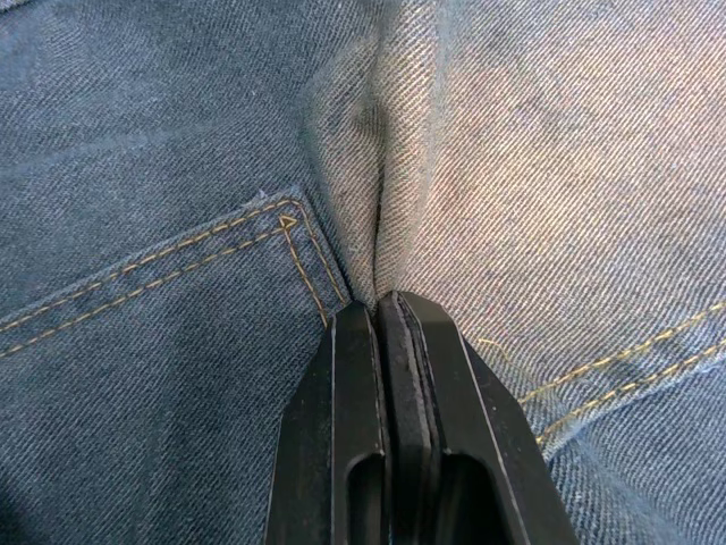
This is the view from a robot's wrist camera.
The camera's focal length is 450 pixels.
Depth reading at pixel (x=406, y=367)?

0.070 m

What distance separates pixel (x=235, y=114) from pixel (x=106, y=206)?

0.039 m

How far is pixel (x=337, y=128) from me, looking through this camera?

0.098 m

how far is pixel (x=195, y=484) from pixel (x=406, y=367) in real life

0.051 m

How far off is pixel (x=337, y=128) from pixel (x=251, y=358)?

0.053 m

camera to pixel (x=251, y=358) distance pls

0.095 m

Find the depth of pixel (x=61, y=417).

0.093 m

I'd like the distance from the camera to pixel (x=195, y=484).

0.086 m

